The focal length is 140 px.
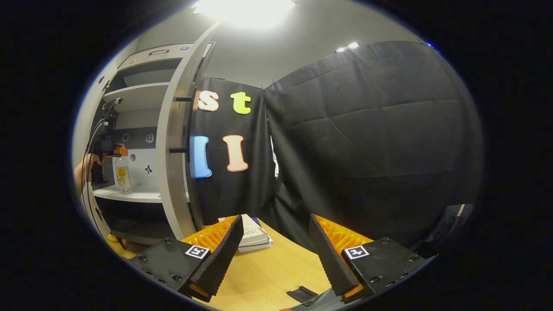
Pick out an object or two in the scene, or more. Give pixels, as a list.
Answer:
- dark bar handle [189, 125]
- wooden table [263, 276]

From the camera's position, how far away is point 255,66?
3.899 feet

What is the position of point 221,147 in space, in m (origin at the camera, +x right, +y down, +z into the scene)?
(-0.398, -0.092, 0.928)

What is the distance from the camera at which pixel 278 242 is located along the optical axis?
0.623 metres

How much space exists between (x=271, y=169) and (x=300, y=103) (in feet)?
2.097

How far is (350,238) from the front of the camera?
0.084 meters

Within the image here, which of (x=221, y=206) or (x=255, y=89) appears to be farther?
(x=255, y=89)

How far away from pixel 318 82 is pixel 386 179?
0.794 m

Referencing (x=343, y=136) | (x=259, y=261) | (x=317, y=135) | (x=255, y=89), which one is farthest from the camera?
(x=255, y=89)

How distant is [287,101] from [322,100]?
31.4 cm

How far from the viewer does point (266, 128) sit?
1.176 metres

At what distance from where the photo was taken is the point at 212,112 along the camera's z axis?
0.911 m

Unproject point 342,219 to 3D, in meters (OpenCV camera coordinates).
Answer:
(0.399, 0.422, 0.693)

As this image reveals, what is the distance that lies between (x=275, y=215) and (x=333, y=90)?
3.873ft

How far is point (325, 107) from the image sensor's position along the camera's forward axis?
2.437 ft

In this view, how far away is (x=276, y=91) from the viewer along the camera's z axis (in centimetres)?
110.4

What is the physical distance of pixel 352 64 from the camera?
22.07 inches

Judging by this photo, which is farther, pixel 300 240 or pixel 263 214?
pixel 263 214
